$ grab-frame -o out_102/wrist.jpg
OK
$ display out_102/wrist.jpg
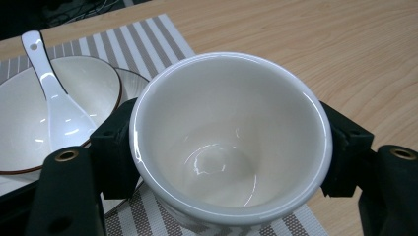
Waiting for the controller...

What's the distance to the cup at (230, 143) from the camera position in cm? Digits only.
12.2
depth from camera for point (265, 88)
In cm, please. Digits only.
9.7
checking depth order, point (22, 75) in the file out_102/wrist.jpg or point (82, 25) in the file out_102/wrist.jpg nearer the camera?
point (22, 75) in the file out_102/wrist.jpg
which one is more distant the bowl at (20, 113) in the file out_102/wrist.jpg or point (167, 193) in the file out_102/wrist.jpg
bowl at (20, 113) in the file out_102/wrist.jpg
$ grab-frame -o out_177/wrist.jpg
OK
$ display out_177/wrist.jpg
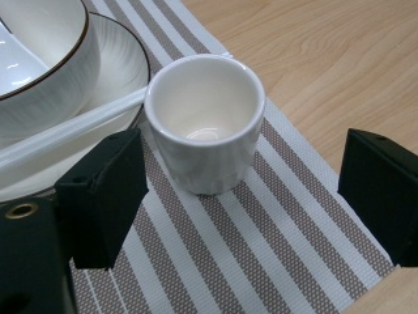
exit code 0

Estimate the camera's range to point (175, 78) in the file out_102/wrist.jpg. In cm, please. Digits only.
9.2
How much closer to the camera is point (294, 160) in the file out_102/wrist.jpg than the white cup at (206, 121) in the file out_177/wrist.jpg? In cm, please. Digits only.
11.3
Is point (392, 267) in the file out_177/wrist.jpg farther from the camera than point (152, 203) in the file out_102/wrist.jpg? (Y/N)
N
